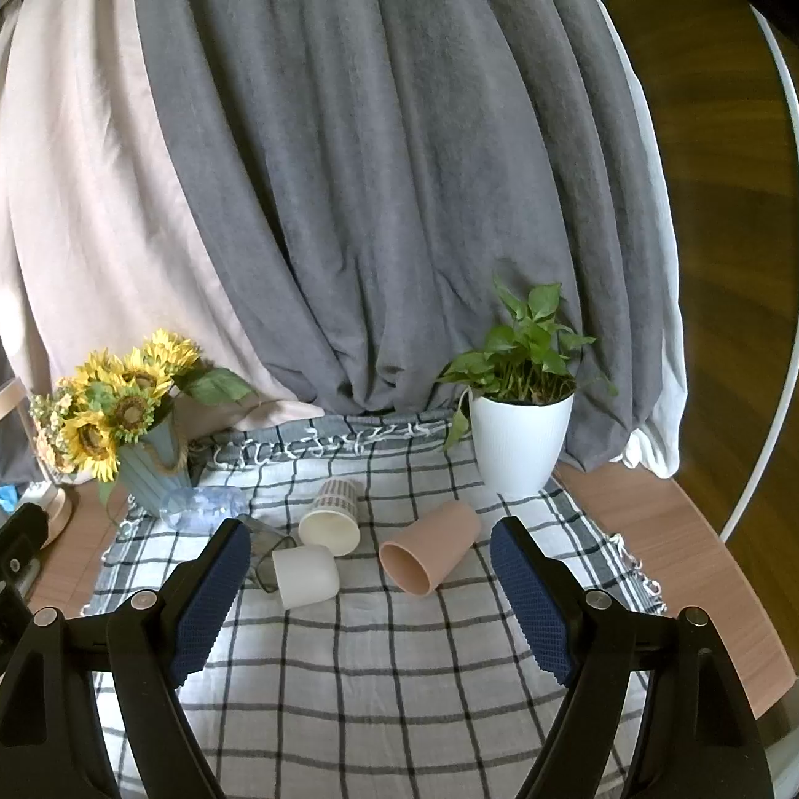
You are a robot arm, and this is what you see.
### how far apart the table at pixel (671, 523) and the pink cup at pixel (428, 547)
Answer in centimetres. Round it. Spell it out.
thirty-six centimetres

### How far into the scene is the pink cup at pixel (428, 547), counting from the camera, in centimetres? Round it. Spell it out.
thirty-seven centimetres

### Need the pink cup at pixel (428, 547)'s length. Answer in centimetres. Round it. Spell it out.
twelve centimetres

